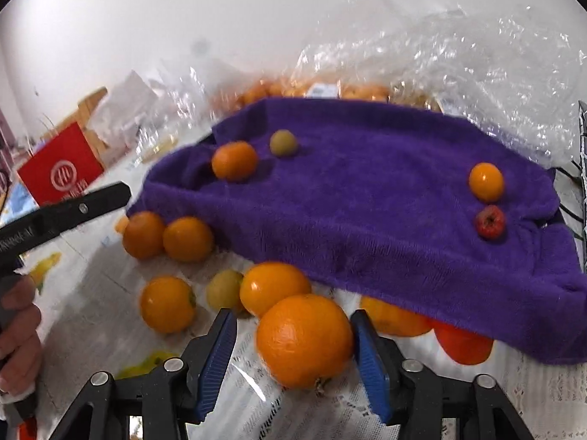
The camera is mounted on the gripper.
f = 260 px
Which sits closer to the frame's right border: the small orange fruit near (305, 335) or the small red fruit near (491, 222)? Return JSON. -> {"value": "the small red fruit"}
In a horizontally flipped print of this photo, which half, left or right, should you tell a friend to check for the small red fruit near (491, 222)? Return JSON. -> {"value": "left"}
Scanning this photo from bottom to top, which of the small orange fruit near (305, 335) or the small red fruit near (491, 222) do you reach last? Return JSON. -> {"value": "the small red fruit"}
